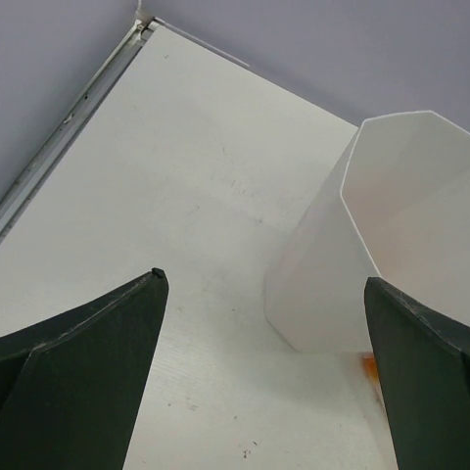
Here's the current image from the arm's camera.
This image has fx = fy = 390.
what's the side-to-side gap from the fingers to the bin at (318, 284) About 4.2 cm to the right.
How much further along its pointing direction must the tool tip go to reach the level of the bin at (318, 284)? Something like 11.3 cm.
